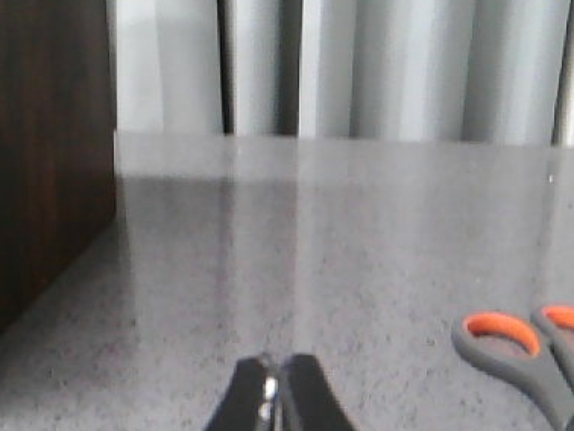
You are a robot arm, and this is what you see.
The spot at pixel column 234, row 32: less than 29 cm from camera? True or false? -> False
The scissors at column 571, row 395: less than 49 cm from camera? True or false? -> True
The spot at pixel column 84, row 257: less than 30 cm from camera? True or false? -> False
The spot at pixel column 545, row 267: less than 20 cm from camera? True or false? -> False
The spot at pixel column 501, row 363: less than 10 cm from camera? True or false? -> False
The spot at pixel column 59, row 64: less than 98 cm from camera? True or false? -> True
